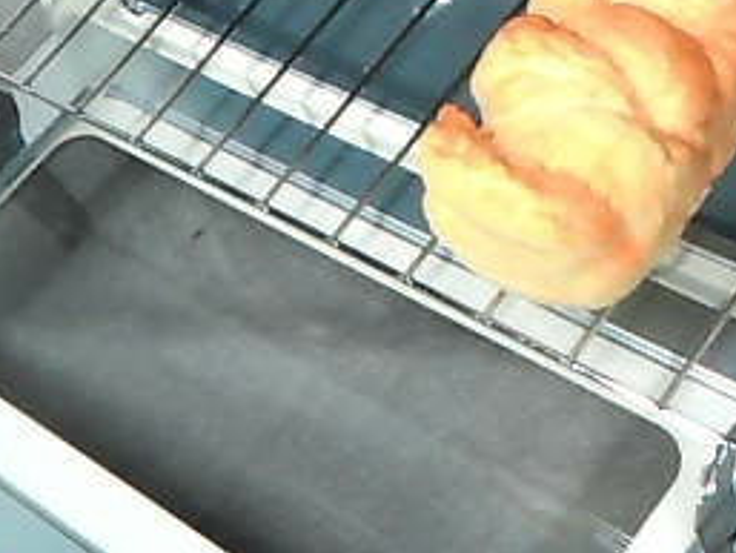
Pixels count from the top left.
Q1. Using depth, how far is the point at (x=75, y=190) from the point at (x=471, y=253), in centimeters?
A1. approx. 21.9 centimeters

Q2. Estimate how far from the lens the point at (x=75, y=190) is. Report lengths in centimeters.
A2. approx. 47.3 centimeters

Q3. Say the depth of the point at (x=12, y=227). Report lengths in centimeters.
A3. approx. 46.8 centimeters

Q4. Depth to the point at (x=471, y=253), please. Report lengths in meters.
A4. approx. 0.300 meters

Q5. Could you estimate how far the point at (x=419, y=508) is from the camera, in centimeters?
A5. approx. 37.4 centimeters

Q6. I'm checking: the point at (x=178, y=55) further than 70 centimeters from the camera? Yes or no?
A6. no

